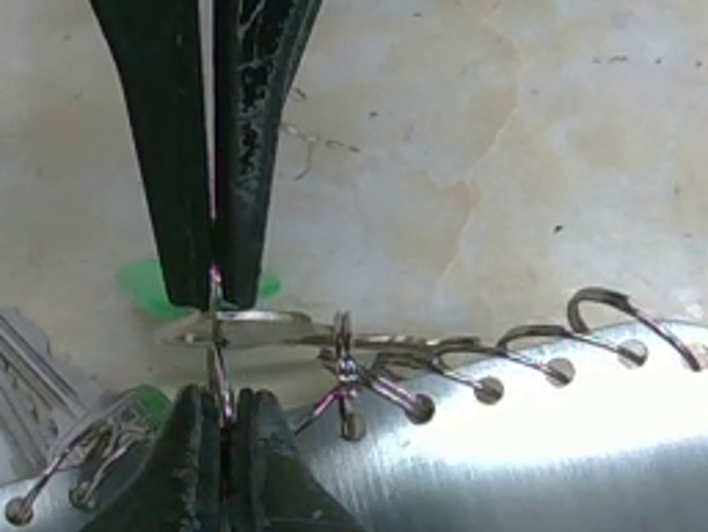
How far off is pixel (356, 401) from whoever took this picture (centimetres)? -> It's 15.7 cm away.
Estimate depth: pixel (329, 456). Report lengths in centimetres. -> 15.2 cm or so.
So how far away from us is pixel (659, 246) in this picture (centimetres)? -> It's 19.9 cm away.
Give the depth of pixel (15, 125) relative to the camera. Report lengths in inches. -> Close to 8.7 in.
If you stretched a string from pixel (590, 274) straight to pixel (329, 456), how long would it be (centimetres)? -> 6.9 cm or so.
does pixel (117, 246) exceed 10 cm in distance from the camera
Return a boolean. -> true
